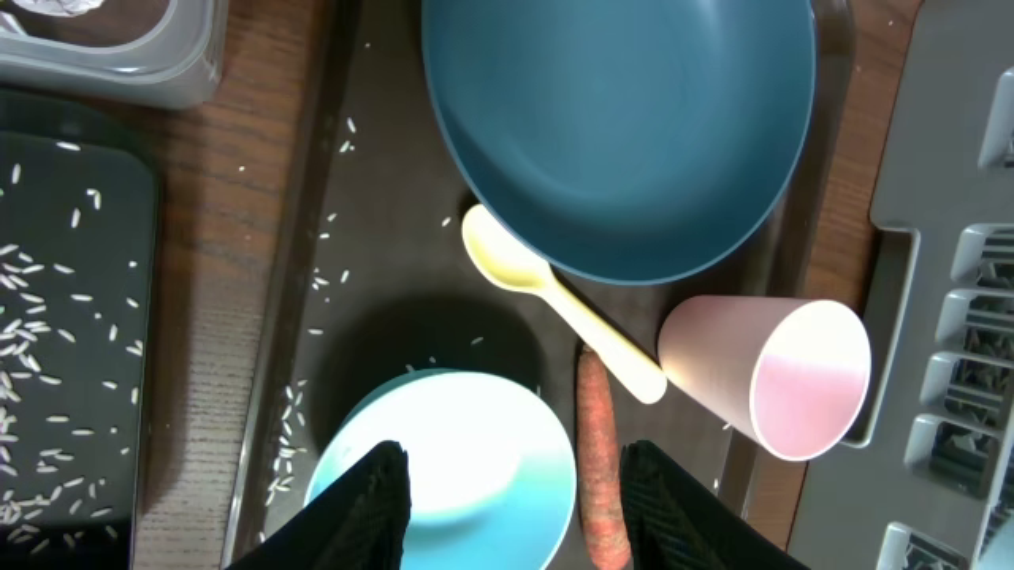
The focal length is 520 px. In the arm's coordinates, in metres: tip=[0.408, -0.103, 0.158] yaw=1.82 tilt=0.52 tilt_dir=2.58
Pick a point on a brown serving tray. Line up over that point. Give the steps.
Brown serving tray: pixel (400, 317)
Spot straight below the gripper: (378, 322)
Error right in the image ≈ 0.011 m
Error up in the image ≈ 0.002 m
Image right, in the arm's axes = (cos(yaw), sin(yaw)) = (cos(1.82), sin(1.82)) = (-0.247, 0.969)
Image up, in the arm's axes = (-sin(yaw), cos(yaw)) = (-0.969, -0.247)
Move = error right * image right + error up * image up = 0.011 * (-0.247, 0.969) + 0.002 * (-0.969, -0.247) = (-0.005, 0.010) m
Goal = tip + move = (0.408, -0.103) + (-0.005, 0.010) = (0.403, -0.093) m
Length of the move = sqrt((-0.005)^2 + 0.010^2) = 0.011 m
Already lined up (within 0.02 m)? 0.011 < 0.02, so yes
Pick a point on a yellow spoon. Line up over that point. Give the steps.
Yellow spoon: pixel (518, 271)
Spot straight below the gripper: (378, 322)
Error right in the image ≈ 0.068 m
Error up in the image ≈ 0.024 m
Image right, in the arm's axes = (cos(yaw), sin(yaw)) = (cos(1.82), sin(1.82)) = (-0.247, 0.969)
Image up, in the arm's axes = (-sin(yaw), cos(yaw)) = (-0.969, -0.247)
Move = error right * image right + error up * image up = 0.068 * (-0.247, 0.969) + 0.024 * (-0.969, -0.247) = (-0.040, 0.060) m
Goal = tip + move = (0.408, -0.103) + (-0.040, 0.060) = (0.368, -0.043) m
Length of the move = sqrt((-0.040)^2 + 0.060^2) = 0.072 m
Already lined up (within 0.02 m)? 0.072 >= 0.02, so no
